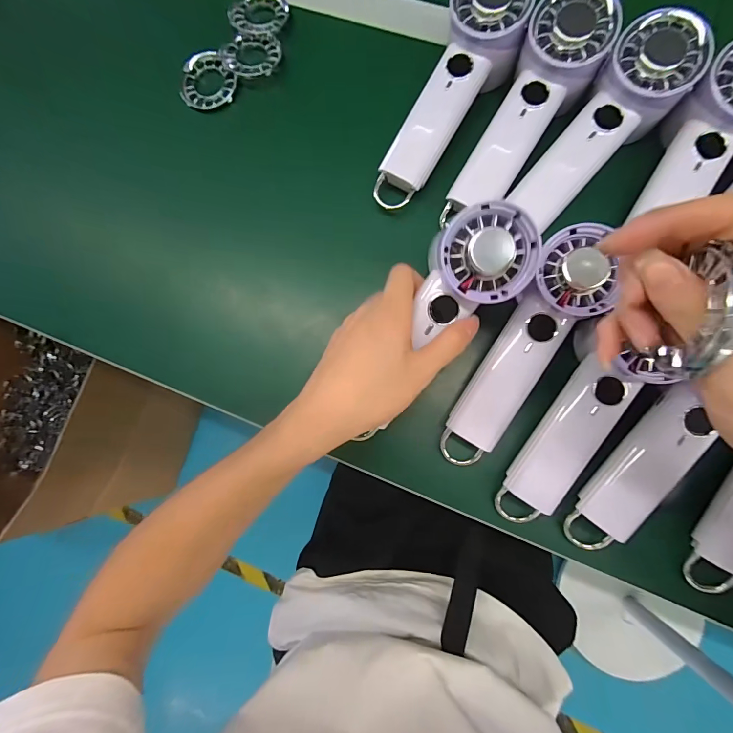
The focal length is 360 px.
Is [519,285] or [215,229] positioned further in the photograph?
[215,229]

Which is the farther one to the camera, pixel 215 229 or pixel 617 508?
pixel 215 229

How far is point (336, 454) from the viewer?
311 mm

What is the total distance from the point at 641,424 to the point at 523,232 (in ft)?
0.538

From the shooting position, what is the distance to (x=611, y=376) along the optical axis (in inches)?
10.12

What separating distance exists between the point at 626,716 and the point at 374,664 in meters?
1.058

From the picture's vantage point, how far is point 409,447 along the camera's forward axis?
1.063ft

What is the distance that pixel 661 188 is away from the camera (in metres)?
0.289

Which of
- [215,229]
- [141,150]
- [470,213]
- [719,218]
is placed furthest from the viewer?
[215,229]

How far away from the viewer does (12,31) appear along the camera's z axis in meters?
0.460

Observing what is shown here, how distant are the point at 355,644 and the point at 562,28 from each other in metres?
0.518

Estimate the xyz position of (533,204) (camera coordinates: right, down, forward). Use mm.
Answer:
(142, -138, 309)

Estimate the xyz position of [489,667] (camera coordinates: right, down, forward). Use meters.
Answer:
(0.113, 0.277, 0.336)

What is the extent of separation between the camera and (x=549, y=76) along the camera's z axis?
0.934ft

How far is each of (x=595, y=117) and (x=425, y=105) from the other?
0.132 m

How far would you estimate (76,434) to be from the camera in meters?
0.652

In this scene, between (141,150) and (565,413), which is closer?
(565,413)

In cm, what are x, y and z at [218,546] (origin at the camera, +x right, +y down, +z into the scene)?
(-10.7, 13.0, 26.4)

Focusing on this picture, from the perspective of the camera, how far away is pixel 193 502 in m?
0.248

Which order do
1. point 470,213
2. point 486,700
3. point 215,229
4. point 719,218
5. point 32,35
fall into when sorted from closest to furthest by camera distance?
point 719,218
point 470,213
point 486,700
point 32,35
point 215,229

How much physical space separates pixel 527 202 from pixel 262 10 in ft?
1.081

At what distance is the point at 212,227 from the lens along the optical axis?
72.4cm

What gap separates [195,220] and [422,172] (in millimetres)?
557
